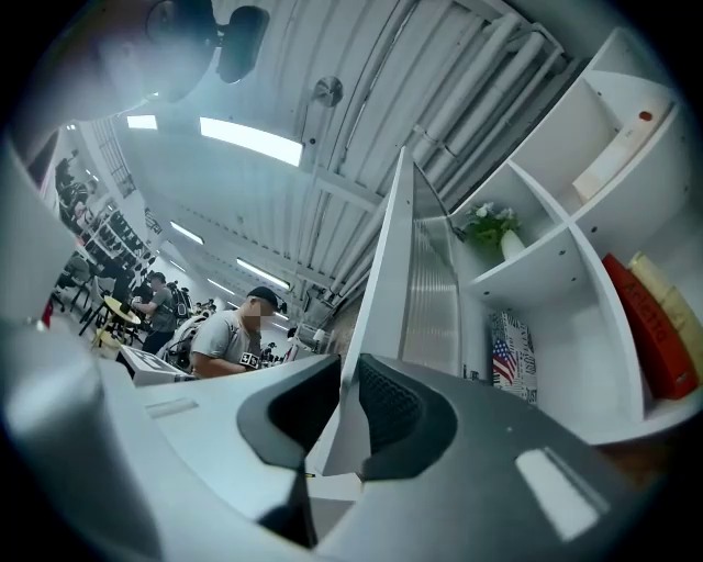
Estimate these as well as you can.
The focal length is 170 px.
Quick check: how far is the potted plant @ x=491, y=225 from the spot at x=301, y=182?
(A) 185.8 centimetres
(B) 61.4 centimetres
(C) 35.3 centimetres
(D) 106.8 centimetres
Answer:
A
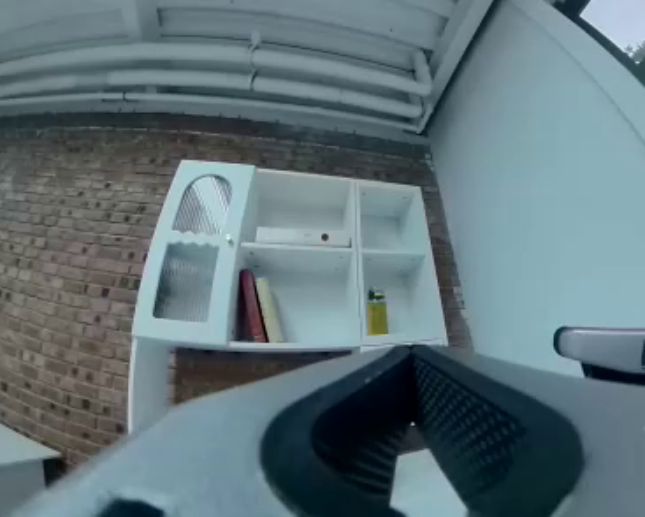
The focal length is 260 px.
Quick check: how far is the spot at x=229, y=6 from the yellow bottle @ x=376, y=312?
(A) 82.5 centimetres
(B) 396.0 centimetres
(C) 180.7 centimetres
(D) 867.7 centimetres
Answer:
C
